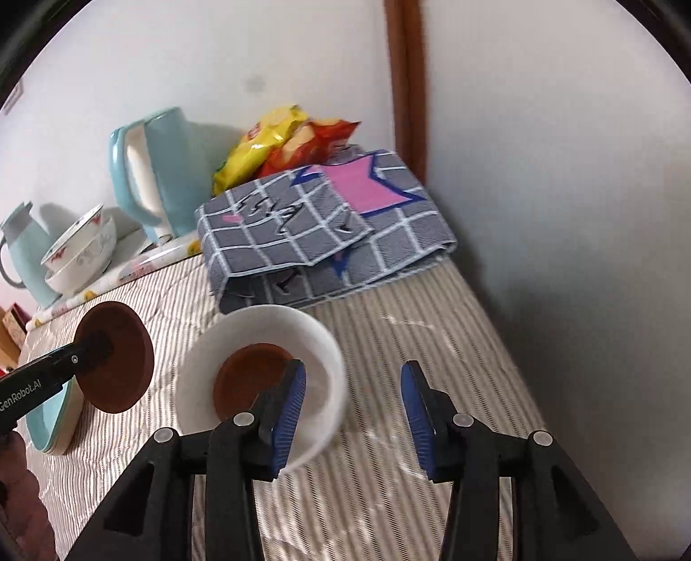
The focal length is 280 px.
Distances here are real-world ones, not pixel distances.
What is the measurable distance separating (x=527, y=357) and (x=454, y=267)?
20.4cm

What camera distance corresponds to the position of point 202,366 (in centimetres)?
17.9

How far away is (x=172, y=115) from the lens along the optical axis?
0.29 metres

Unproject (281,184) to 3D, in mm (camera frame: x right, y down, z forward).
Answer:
(-77, -115, 309)

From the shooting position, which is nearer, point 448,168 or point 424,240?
point 424,240

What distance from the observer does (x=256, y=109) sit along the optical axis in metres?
0.41

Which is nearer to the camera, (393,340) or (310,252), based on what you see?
(393,340)

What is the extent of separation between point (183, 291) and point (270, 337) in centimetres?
18.6

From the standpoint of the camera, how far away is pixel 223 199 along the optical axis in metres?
0.32

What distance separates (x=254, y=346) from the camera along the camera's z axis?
0.654 feet

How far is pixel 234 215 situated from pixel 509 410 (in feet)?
1.13

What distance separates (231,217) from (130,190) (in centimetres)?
14.8

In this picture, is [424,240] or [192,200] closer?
[424,240]

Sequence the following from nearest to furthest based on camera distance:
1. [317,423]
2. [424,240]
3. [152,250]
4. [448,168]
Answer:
[317,423], [424,240], [152,250], [448,168]

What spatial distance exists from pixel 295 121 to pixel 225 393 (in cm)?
35.2

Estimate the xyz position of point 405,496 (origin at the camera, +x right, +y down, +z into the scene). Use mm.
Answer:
(41, 149, 144)

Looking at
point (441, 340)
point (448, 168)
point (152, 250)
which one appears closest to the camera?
point (441, 340)

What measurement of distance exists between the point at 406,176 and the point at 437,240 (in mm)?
106

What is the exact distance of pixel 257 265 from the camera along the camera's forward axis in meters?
0.23

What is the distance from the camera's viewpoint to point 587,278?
8.08 inches

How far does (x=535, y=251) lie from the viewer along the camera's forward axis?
0.29m

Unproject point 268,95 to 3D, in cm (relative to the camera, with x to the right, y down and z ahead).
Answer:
(-14.0, -33.3, 40.0)

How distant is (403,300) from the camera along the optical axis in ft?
0.86
